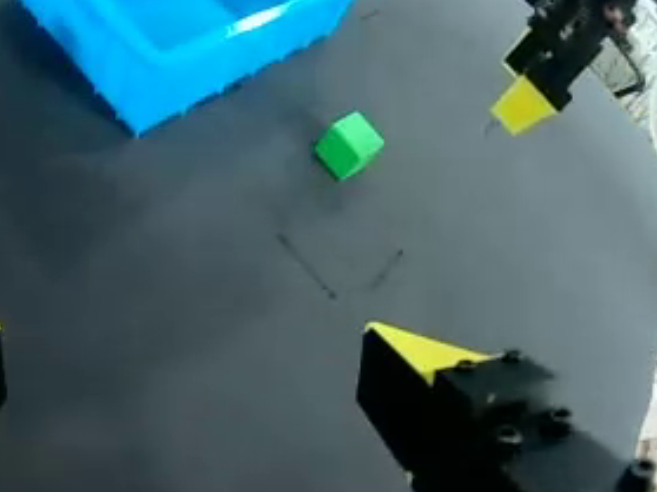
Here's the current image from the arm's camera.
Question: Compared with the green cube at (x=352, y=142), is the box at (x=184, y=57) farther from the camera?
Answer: no

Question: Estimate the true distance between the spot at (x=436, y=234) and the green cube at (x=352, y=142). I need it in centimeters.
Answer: My estimate is 10 centimeters.

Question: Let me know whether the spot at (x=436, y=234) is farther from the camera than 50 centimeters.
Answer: no

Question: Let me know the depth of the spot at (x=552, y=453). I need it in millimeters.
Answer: About 67 millimeters from the camera.

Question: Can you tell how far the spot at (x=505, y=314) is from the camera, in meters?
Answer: Its depth is about 0.36 meters.

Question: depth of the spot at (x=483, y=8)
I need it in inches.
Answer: The spot at (x=483, y=8) sits about 24 inches away.

